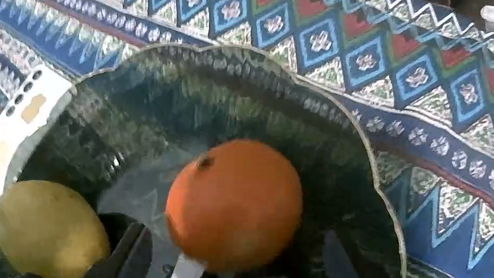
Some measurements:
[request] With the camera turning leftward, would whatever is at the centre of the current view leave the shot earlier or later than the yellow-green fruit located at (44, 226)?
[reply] Earlier
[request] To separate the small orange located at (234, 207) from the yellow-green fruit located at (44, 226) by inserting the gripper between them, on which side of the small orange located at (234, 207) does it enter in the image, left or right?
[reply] Left
